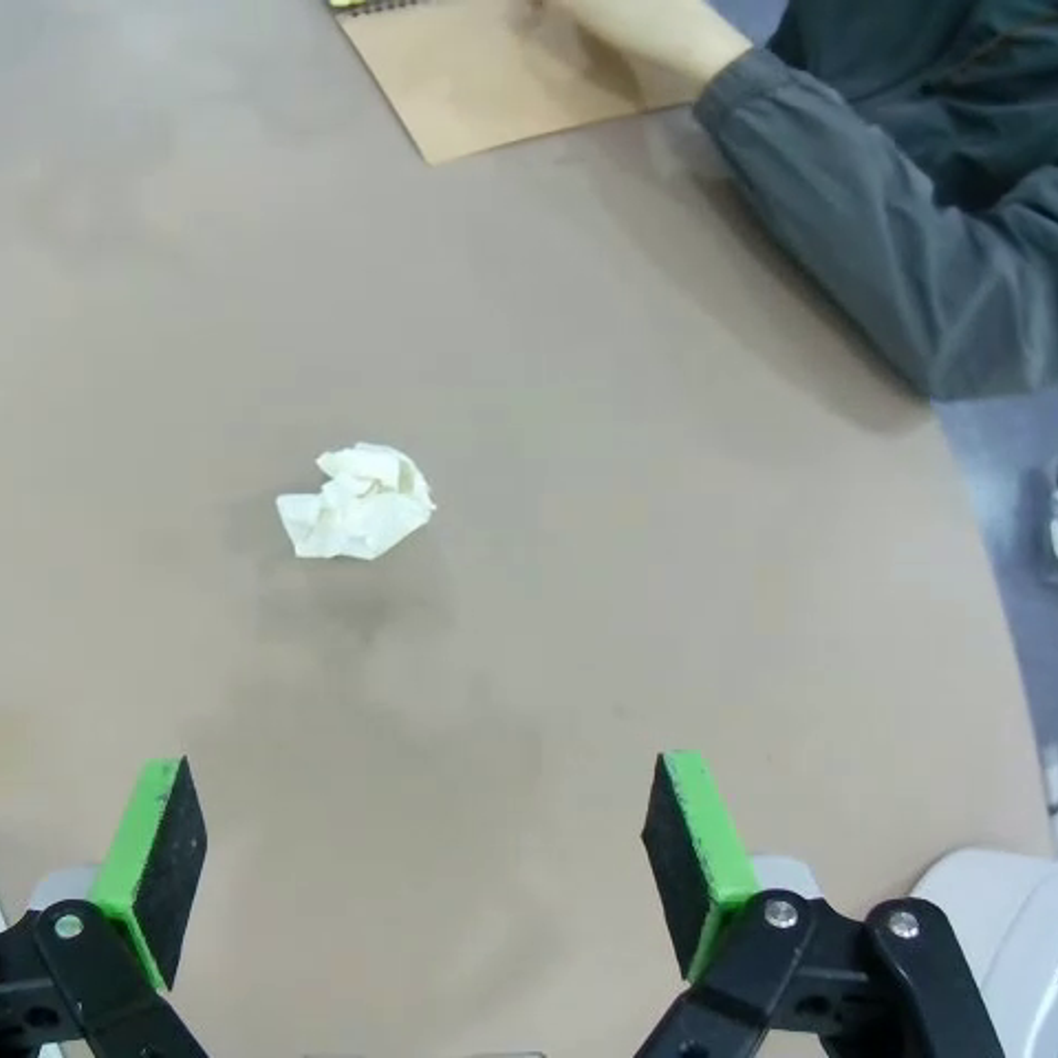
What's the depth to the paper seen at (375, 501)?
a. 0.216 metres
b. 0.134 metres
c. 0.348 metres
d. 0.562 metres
c. 0.348 metres
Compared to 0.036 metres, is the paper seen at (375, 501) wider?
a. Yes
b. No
a. Yes
